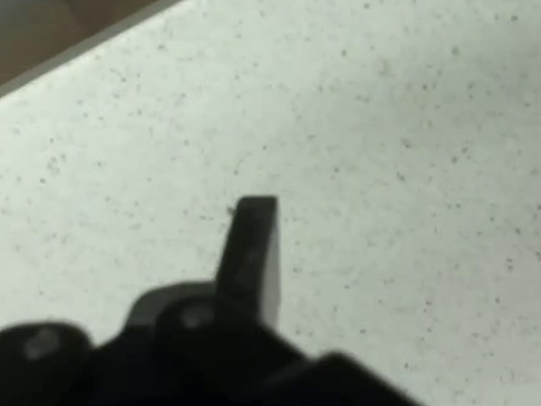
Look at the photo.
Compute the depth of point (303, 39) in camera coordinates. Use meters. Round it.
Maybe 0.30 meters.
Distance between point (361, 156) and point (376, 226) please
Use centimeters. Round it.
Best guess: 3 centimeters.
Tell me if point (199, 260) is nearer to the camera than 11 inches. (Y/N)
N.
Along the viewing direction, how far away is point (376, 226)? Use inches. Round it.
13 inches, roughly.
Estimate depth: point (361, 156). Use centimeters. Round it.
Approximately 32 centimeters.
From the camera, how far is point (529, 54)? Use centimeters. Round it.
Point (529, 54) sits about 29 centimeters away.
